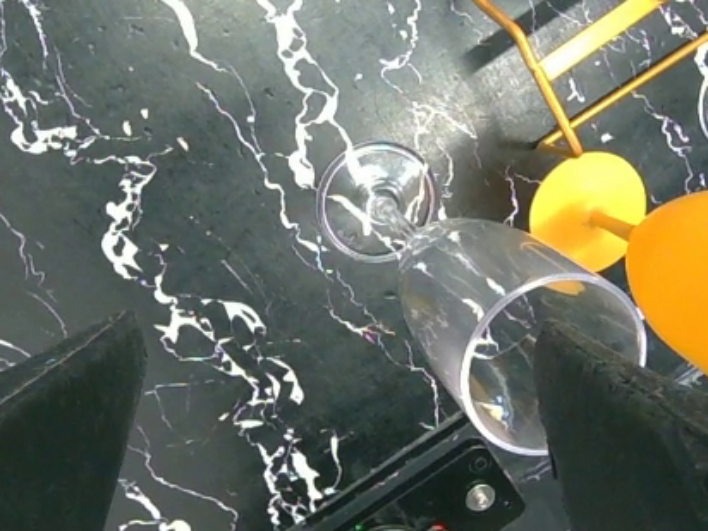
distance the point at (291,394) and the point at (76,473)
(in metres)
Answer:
0.292
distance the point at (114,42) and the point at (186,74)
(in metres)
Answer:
0.037
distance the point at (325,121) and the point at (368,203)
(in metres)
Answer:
0.051
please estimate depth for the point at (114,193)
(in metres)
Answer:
0.346
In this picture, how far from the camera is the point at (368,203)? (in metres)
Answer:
0.374
